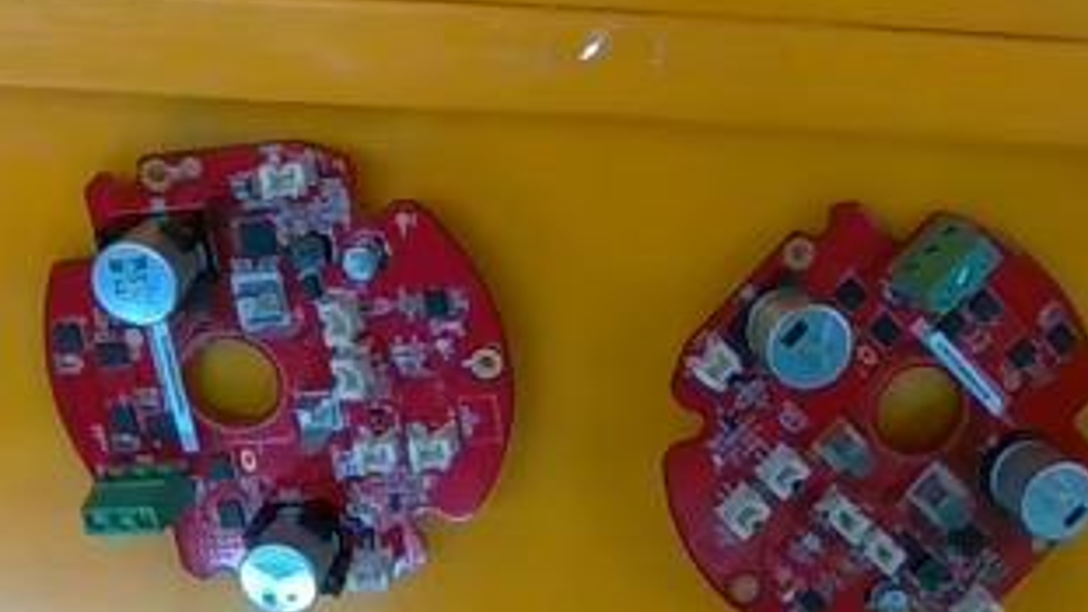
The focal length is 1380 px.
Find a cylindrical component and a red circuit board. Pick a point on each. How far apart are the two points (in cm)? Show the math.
Cylindrical component: at (1033, 487), depth ≈ 26.4 cm
Red circuit board: at (802, 515), depth ≈ 27.4 cm
Offset in the image plane ≈ 4.4 cm
Depth offset = 27.4 - 26.4 = 1.0 cm
Distance = sqrt(offset in the image plane^2 + depth offset^2) = sqrt(4.4^2 + 1.0^2) = 4.5 cm
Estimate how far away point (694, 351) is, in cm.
26.2
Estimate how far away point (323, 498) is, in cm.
27.0
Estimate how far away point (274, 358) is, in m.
0.260
